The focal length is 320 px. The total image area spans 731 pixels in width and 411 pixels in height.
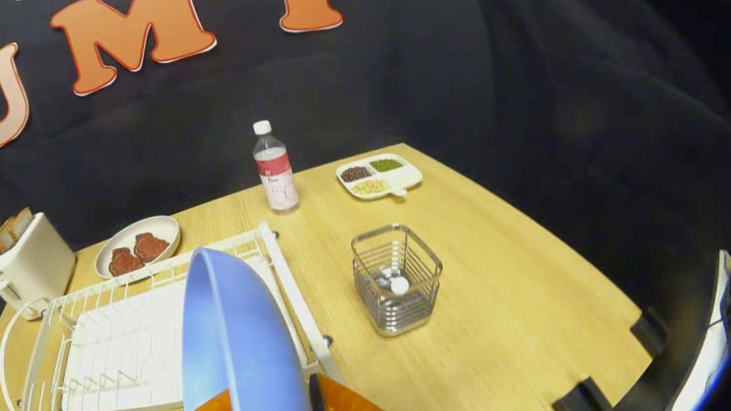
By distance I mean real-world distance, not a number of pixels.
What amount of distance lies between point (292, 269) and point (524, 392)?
0.357 meters

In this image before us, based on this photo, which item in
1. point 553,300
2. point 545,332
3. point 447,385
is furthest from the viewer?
point 553,300

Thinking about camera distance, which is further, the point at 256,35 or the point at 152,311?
the point at 256,35

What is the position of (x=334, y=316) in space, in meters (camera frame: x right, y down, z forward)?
(-0.032, 0.148, 0.355)

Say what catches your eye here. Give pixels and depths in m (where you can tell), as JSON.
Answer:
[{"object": "light blue plate", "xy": [243, 372], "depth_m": 0.075}, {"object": "divided snack tray", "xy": [378, 174], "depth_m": 0.651}, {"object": "clear bottle", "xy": [275, 169]}, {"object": "wooden table", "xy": [528, 321], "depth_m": 0.316}, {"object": "white toaster", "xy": [30, 263], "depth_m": 0.312}, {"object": "white wire dish rack", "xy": [104, 352]}]

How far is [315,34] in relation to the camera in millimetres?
666

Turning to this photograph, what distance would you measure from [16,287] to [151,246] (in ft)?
0.960

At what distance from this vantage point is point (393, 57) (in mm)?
770

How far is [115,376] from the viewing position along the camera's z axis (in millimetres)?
254

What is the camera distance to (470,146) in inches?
37.96

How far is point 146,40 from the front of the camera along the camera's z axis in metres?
0.495

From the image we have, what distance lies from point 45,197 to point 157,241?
1.419 ft

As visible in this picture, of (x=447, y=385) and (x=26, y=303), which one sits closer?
(x=447, y=385)

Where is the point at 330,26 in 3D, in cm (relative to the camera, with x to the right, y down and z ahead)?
(-4.8, -50.1, 66.7)

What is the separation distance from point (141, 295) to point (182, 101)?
494 millimetres

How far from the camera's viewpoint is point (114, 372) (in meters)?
0.261

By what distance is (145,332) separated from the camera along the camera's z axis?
0.328 meters

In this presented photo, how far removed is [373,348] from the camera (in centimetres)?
30.9
